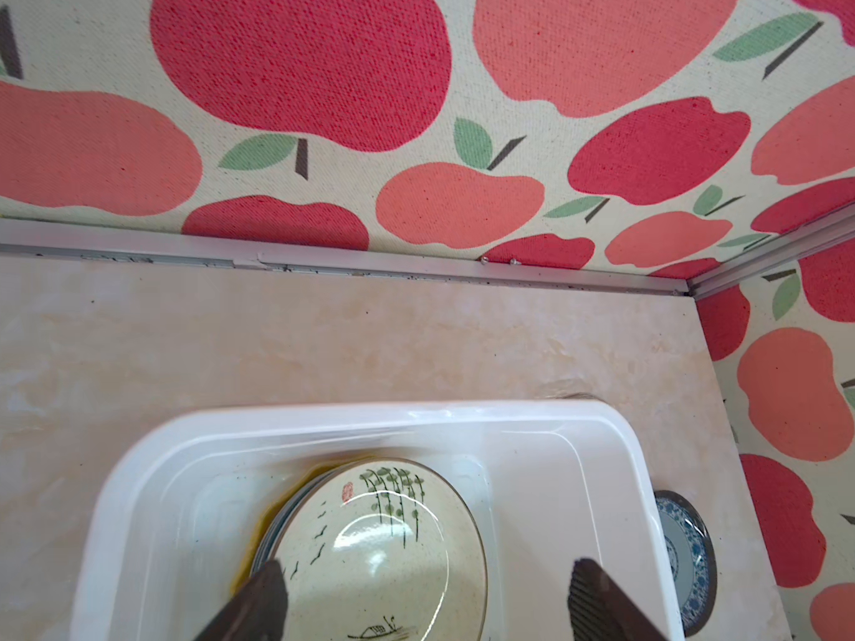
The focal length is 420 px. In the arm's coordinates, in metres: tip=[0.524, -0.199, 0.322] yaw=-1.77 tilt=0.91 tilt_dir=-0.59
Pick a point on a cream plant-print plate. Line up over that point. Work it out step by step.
Cream plant-print plate: pixel (377, 567)
Where the gripper would land: (287, 529)
Error right in the picture ≈ 0.073 m
Error up in the picture ≈ -0.029 m
Picture right, in the arm's axes = (cos(yaw), sin(yaw)) = (cos(-1.77), sin(-1.77)) = (-0.198, -0.980)
Picture up, in the arm's axes = (-sin(yaw), cos(yaw)) = (0.980, -0.198)
Move = error right × picture right + error up × picture up = 0.073 × (-0.198, -0.980) + (-0.029) × (0.980, -0.198) = (-0.043, -0.066) m
New position = tip + move = (0.524, -0.199) + (-0.043, -0.066) = (0.481, -0.265) m
Distance to move = √((-0.043)² + (-0.066)²) = 0.079 m
Lined up before moving (within 0.02 m)? 0.079 ≥ 0.02, so no
